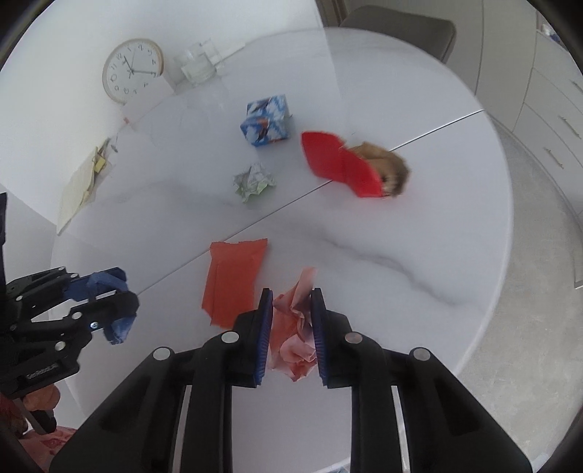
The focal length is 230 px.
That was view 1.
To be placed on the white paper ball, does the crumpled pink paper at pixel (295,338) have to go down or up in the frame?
up

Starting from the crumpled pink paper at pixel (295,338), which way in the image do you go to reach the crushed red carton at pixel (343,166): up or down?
up

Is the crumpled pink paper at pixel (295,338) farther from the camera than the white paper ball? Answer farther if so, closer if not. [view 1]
closer

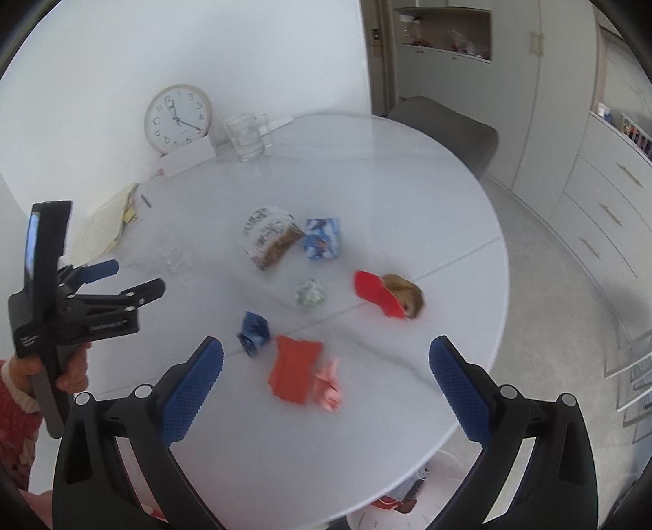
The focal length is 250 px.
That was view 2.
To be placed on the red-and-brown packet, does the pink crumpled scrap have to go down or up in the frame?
up

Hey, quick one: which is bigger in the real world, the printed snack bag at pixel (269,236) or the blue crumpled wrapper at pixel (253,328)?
printed snack bag

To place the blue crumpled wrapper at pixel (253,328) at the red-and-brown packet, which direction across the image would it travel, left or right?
right

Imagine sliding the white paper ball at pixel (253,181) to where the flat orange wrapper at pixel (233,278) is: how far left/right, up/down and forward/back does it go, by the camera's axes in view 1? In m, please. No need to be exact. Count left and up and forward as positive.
0.01, -0.09, -0.04

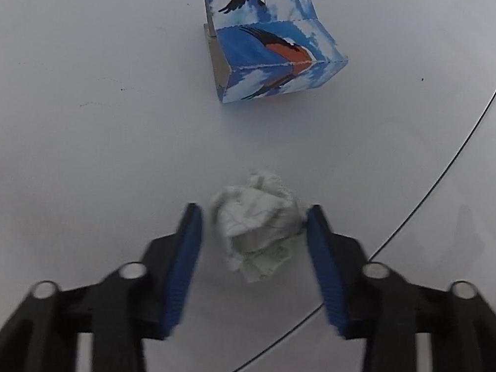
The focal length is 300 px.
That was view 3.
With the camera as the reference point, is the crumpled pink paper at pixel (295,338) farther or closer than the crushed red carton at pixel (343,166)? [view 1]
closer

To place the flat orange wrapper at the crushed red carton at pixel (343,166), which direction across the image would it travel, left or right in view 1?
right

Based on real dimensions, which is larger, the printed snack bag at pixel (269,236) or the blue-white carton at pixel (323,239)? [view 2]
printed snack bag

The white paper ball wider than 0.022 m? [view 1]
Yes

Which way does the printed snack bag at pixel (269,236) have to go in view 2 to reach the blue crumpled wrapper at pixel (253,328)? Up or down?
down

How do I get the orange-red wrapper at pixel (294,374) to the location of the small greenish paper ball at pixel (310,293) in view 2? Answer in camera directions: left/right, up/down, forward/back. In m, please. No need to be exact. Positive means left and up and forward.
-0.01, 0.09, 0.07

